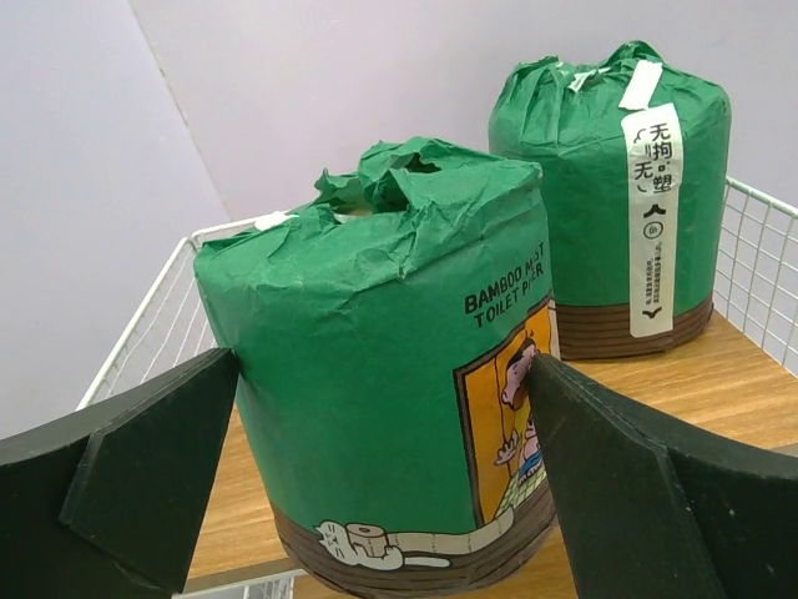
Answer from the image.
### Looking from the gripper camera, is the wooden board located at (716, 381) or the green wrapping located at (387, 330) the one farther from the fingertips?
The wooden board

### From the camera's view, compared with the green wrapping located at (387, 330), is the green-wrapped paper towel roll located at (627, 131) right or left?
Right

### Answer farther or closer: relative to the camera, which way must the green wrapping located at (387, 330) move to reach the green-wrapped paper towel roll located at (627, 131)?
Farther

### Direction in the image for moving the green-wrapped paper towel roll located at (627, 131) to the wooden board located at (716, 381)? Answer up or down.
Down

